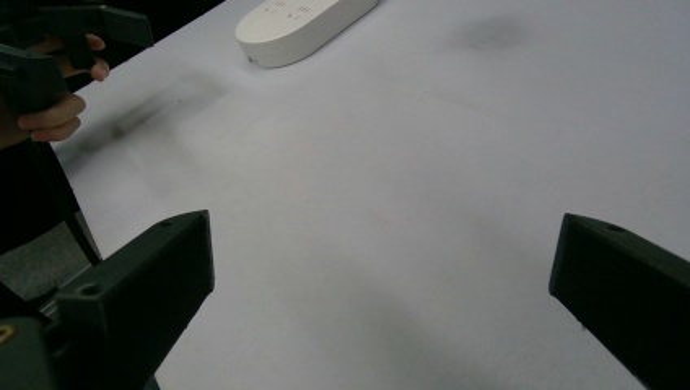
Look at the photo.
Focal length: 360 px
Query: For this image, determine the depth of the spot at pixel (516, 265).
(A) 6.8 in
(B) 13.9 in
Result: (A)
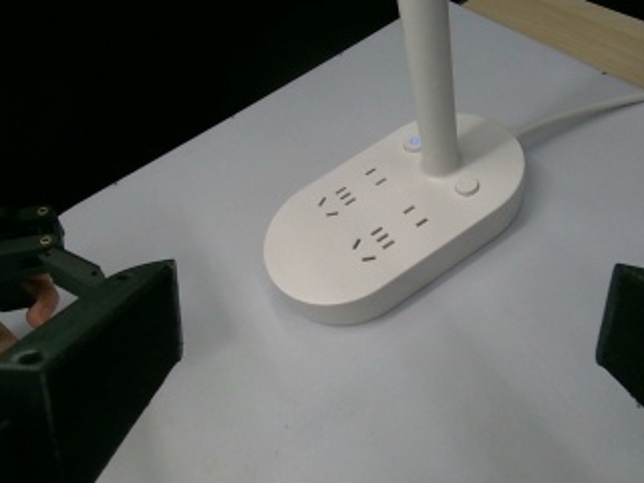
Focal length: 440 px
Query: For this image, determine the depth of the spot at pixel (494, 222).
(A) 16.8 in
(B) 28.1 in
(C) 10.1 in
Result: (C)
